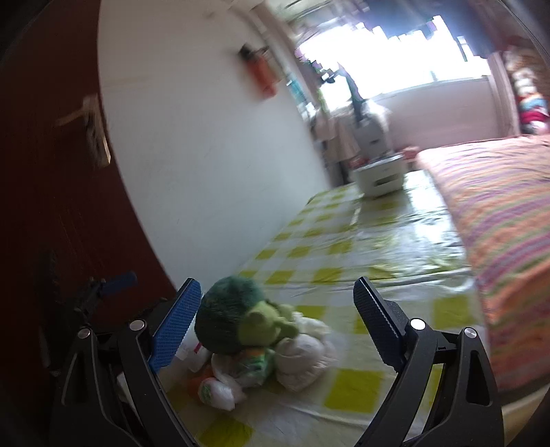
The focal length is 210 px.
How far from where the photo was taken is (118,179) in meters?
0.37

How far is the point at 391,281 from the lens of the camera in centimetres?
30.6

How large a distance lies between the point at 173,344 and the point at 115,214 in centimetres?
42.7

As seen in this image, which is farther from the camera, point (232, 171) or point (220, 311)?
point (232, 171)

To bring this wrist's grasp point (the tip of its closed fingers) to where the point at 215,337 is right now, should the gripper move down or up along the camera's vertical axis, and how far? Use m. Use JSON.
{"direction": "down", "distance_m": 0.091}

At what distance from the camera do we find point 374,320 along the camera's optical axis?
82 millimetres

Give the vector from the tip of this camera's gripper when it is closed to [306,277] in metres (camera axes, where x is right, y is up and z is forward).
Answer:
(0.062, -0.073, 0.300)

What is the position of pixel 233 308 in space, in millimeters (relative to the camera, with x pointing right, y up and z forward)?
(-48, -94, 223)

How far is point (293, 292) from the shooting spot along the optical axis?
396mm

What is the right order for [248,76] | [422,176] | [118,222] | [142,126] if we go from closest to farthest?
[118,222]
[142,126]
[422,176]
[248,76]

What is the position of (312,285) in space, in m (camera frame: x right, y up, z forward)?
(0.070, -0.117, 0.392)

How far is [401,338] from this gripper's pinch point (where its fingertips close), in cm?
8.3

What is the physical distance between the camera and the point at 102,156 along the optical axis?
1.099 ft

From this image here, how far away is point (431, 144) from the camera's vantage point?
1901mm

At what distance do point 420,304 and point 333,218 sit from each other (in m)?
0.47

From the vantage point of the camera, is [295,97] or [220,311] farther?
[295,97]

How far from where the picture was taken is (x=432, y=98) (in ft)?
5.40

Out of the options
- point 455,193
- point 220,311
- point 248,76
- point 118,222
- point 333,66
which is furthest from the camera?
point 333,66

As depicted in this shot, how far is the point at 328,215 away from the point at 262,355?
0.58 m

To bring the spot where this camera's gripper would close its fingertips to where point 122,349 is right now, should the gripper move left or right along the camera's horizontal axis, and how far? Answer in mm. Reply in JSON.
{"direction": "left", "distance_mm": 54}

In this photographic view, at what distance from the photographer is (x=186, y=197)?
702mm

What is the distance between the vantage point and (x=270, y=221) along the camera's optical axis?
41.37 inches

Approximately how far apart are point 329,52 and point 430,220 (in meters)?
1.84

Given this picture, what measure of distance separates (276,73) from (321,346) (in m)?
1.45

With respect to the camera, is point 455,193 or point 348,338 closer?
point 348,338

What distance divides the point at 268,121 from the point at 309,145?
50.6cm

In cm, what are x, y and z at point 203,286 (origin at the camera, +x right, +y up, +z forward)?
(-25.9, -21.9, 70.5)
